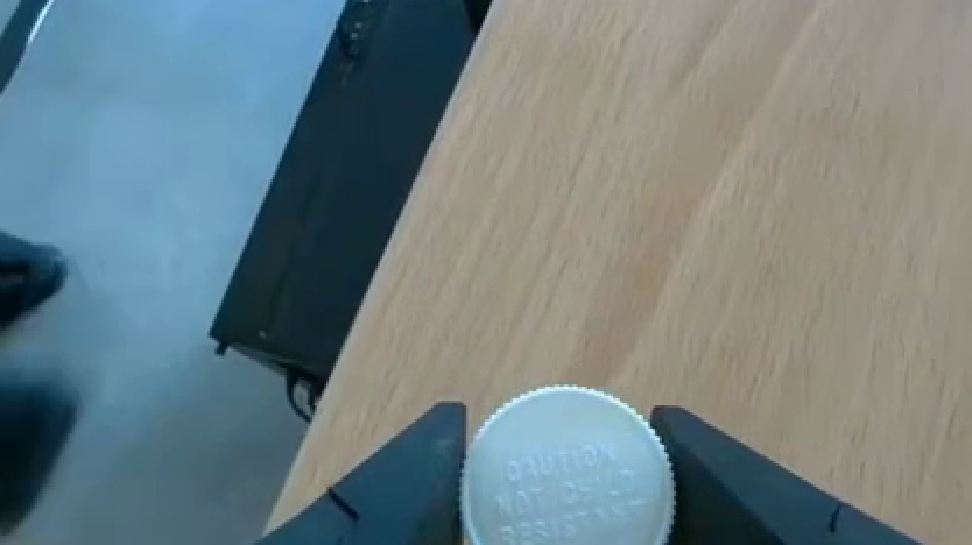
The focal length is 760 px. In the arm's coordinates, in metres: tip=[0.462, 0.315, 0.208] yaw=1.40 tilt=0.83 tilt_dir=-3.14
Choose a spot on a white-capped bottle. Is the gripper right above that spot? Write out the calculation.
White-capped bottle: pixel (572, 494)
Spot straight below the gripper: (563, 440)
Gap right in the image ≈ 0.002 m
Gap up in the image ≈ -0.012 m
Image right, in the arm's axes = (cos(yaw), sin(yaw)) = (cos(1.40), sin(1.40)) = (0.170, 0.985)
Image up, in the arm's axes = (-sin(yaw), cos(yaw)) = (-0.985, 0.170)
Move = gap right · image right + gap up · image up = 0.002 · (0.170, 0.985) + (-0.012) · (-0.985, 0.170) = (0.012, 0.000) m
Goal = tip + move = (0.462, 0.315) + (0.012, 0.000) = (0.474, 0.315) m
Distance to move = √(0.012² + 0.000²) = 0.012 m
Lined up (within 0.02 m)? 0.012 < 0.02, so yes
